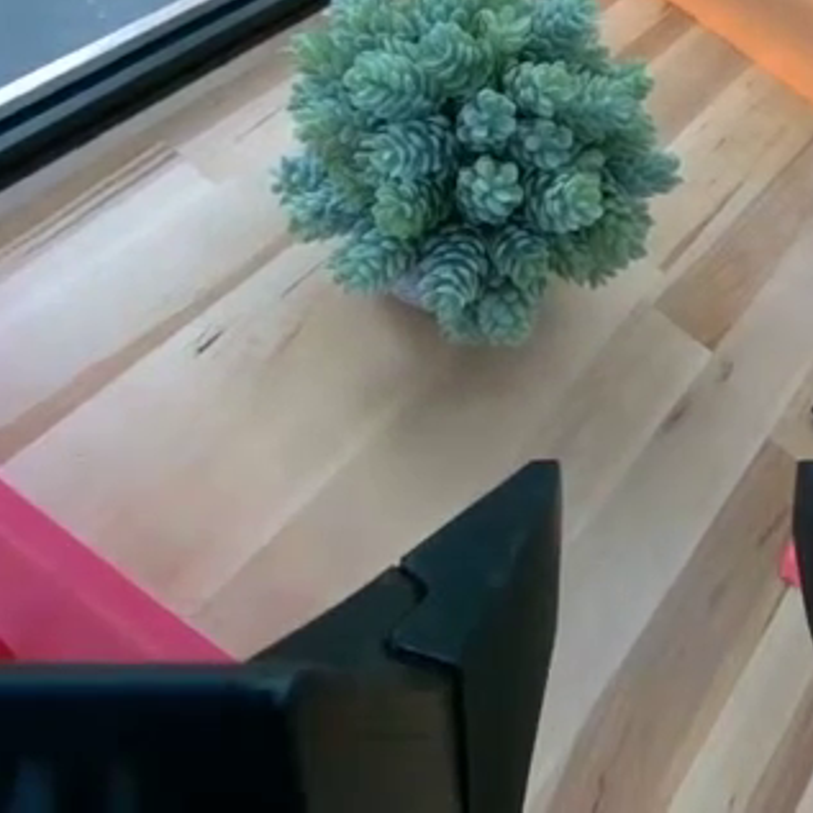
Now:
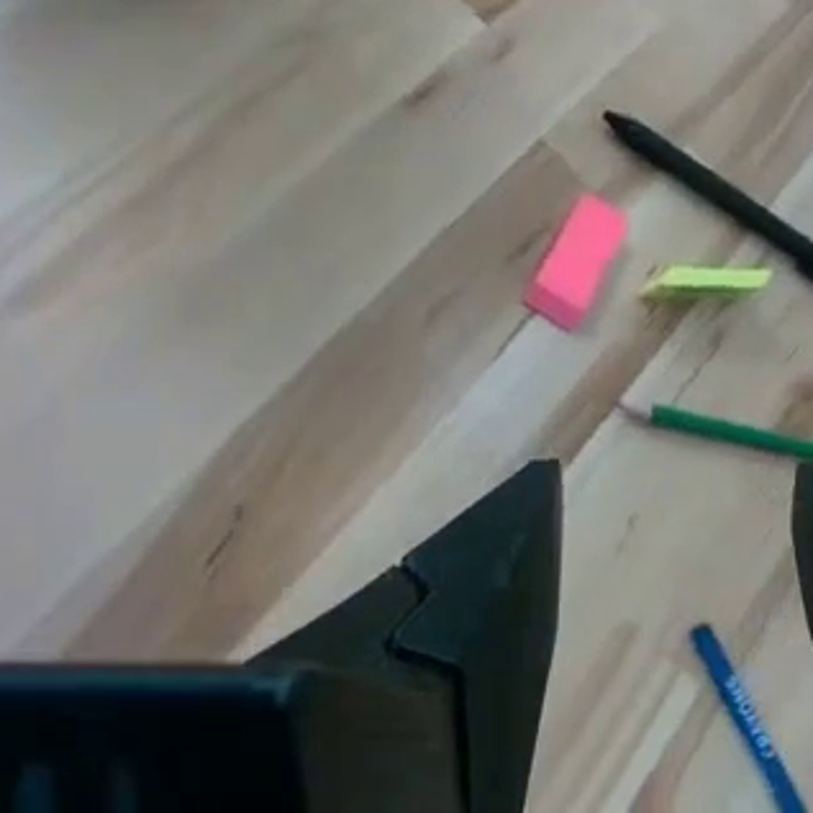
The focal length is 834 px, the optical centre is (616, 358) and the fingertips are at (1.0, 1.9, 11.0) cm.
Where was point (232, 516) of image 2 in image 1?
[597, 786]
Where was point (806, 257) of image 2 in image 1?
out of view
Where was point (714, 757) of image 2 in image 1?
out of view
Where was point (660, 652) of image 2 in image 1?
out of view
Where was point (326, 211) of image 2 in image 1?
[623, 525]
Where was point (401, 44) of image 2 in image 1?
[653, 382]
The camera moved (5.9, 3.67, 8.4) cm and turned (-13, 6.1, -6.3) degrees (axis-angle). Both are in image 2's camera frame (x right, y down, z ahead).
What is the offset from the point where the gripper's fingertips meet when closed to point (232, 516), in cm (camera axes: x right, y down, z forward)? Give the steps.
Match in image 1: (597, 786)
Lens distortion: small
With the camera's turn undone = (597, 786) rotated by (13, -6.1, 6.3) degrees = (479, 563)
Shift in x = 479 - 232 = 247 px
Pixels from centre = 479 - 616 = -137 px
Depth = (focal length * move right - pixels from centre * move ahead) / shift = (834 * 5.9 - (-137) * 8.4) / 247 = (4920.6 - (-1150.8)) / 247 = 6071.4 / 247 = 24.6 cm
Right of the camera = (x - centre x) * depth / focal length = (232 - 616) * 24.6 / 834 = -11.3 cm
Down from the camera = (y - centre y) * depth / focal length = (516 - 358) * 24.6 / 834 = 4.7 cm
Offset = (right, down, depth) - fingertips = (-11.3, 4.7, 24.6) - (1.0, 1.9, 11.0) = (-12.3, 2.8, 13.6) cm
Is that point where the fingertips would close? no
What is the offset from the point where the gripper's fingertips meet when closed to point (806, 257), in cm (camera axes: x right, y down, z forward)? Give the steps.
Match in image 1: out of view, so can't triangulate
Depth by eye ~ 35.7 cm
Right of the camera = (x - centre x) * depth / focal length = (806 - 616) * 35.7 / 834 = 8.1 cm
Down from the camera = (y - centre y) * depth / focal length = (257 - 358) * 35.7 / 834 = -4.3 cm
Offset = (right, down, depth) - fingertips = (8.1, -4.3, 35.7) - (1.0, 1.9, 11.0) = (7.1, -6.2, 24.7) cm
Is that point where the fingertips would close? no
